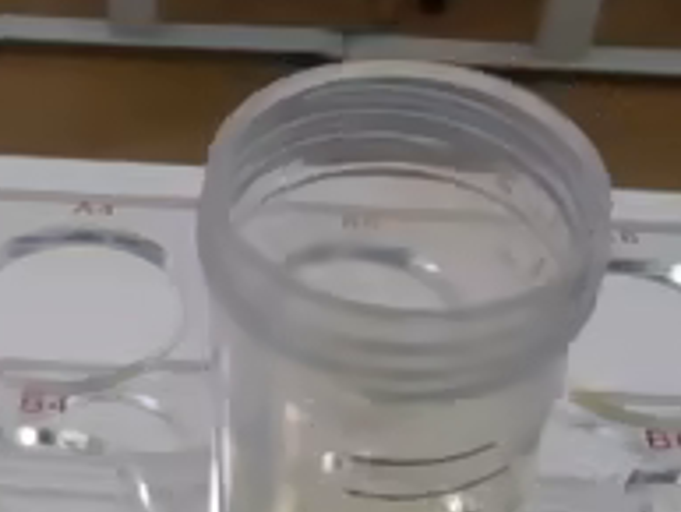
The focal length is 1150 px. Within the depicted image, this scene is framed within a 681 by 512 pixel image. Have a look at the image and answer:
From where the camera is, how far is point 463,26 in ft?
5.74

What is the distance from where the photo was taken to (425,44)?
65.44 inches

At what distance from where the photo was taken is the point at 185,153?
57.69 inches

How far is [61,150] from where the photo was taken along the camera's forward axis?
1.45 metres

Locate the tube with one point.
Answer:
(404, 421)

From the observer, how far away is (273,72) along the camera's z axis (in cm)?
161.9

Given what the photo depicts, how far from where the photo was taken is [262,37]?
1643 millimetres

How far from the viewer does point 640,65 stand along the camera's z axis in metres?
1.64

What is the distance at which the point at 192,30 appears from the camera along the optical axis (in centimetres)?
164.0
